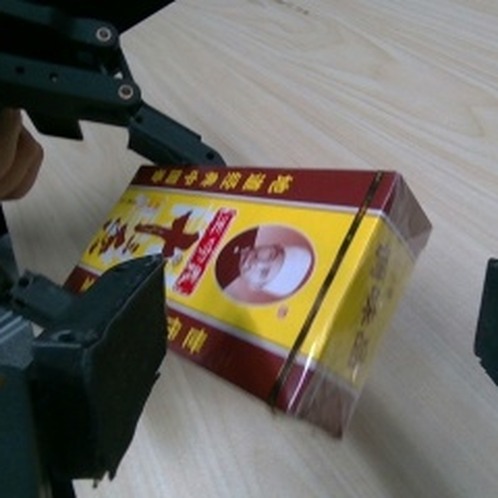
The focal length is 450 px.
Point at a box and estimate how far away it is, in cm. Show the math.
Position in the image: (289, 243)
Edges: (200, 365), (299, 168)
Apparent size = sqrt((299 - 200)^2 + (365 - 168)^2) = 220 px
Real size ≈ 5.8 cm
Depth = focal length * real size / apparent size = 450 * 5.8 / 220 = 11.9 cm
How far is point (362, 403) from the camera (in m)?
0.162
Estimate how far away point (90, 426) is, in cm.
6.7
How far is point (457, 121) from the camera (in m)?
0.229
